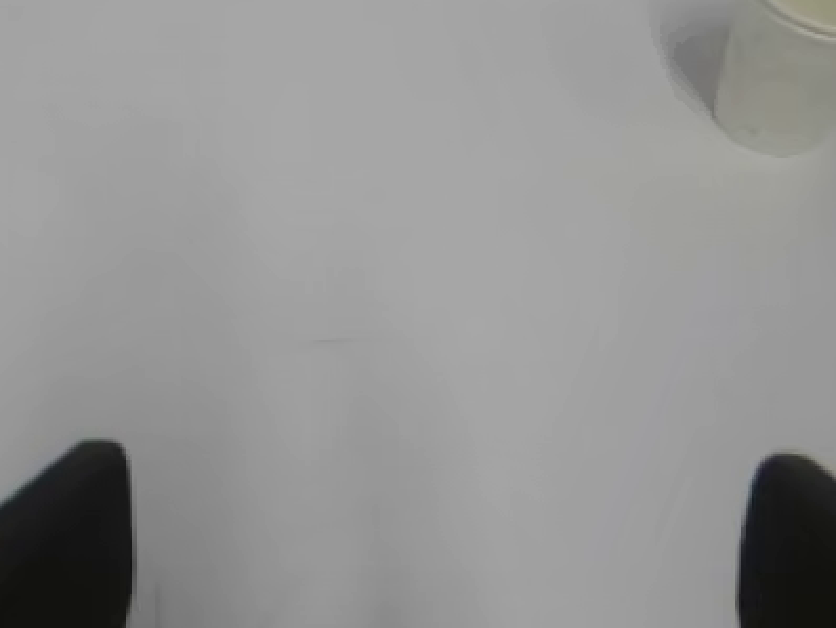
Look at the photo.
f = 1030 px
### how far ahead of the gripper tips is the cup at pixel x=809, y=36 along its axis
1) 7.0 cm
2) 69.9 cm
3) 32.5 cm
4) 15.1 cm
3

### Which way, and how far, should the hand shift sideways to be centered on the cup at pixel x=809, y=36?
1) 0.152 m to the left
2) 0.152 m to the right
2

